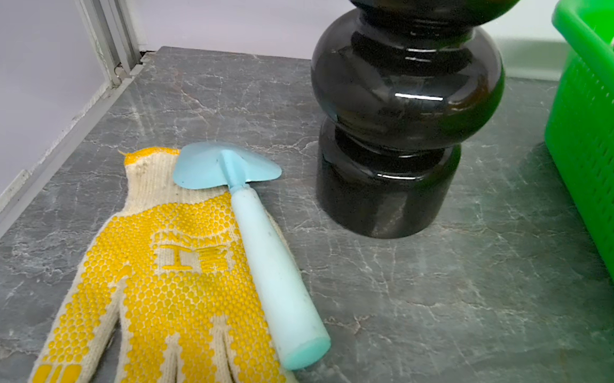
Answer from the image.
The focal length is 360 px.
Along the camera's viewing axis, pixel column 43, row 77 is 0.34 metres out.
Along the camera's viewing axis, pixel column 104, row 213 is 0.25 metres out.
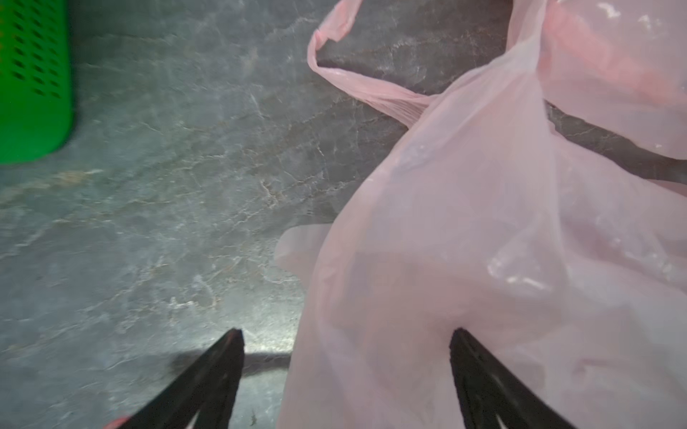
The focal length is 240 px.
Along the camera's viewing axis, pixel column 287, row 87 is 0.20 metres out.
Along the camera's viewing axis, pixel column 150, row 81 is 0.19 metres out.
